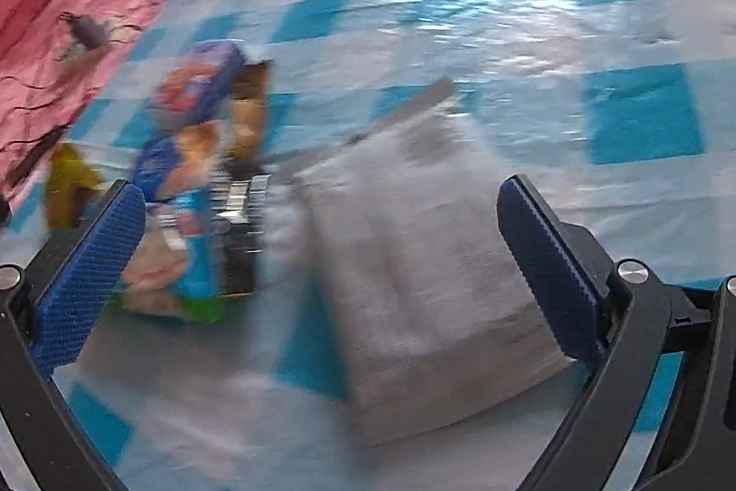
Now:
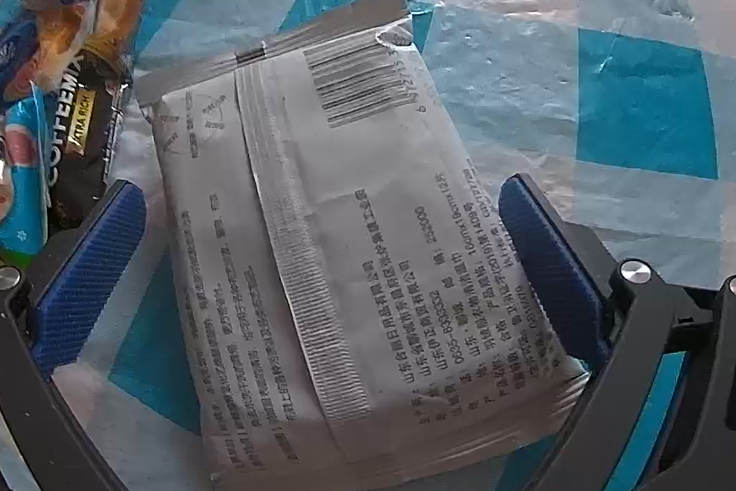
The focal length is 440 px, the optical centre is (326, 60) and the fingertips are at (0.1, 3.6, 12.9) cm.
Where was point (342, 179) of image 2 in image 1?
[428, 200]
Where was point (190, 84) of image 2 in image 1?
[316, 164]
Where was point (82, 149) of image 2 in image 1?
[245, 219]
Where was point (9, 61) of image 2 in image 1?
[159, 169]
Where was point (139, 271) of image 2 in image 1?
[293, 296]
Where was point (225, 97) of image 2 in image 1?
[342, 167]
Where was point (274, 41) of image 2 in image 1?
[368, 128]
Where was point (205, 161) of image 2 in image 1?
[337, 206]
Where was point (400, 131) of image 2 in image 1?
[462, 165]
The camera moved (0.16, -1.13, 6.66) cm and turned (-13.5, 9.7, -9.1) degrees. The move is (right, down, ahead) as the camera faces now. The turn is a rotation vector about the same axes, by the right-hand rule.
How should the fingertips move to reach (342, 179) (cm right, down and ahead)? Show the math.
Match in image 1: (428, 200)
Lens distortion: too large to triangulate
Depth by eye ≈ 10.3 cm
Right of the camera = (x - centre x) × depth / focal length = (342 - 326) × 10.3 / 440 = 0.4 cm
Down from the camera = (y - centre y) × depth / focal length = (179 - 60) × 10.3 / 440 = 2.8 cm
From the fingertips = (right, down, depth) - fingertips = (0.4, 2.8, 10.3) - (0.1, 3.6, 12.9) = (0.3, -0.8, -2.6) cm
Is that point where the fingertips would close? maybe
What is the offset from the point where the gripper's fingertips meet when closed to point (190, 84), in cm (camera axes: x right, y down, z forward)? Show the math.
Match in image 1: (316, 164)
Lens distortion: too large to triangulate
Depth by eye ≈ 13.4 cm
Right of the camera ≈ -4.3 cm
Down from the camera ≈ 0.7 cm
From the fingertips = (right, down, depth) - fingertips = (-4.3, 0.7, 13.4) - (0.1, 3.6, 12.9) = (-4.4, -2.9, 0.5) cm
Is that point where the fingertips would close? no
